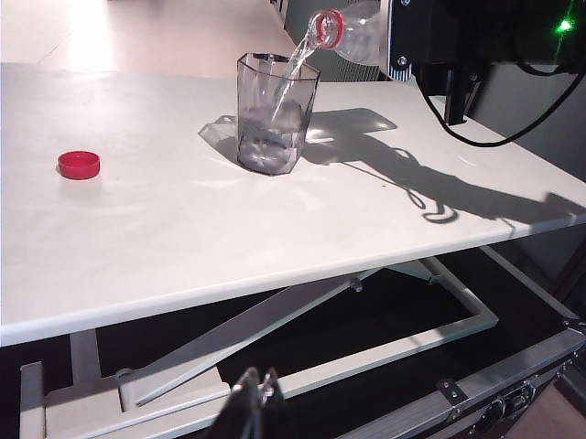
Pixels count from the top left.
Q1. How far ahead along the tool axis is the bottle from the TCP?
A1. Around 36.5 cm forward.

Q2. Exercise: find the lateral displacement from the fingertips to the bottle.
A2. From here, 5.1 cm right.

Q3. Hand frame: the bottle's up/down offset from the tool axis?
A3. It's 4.5 cm up.

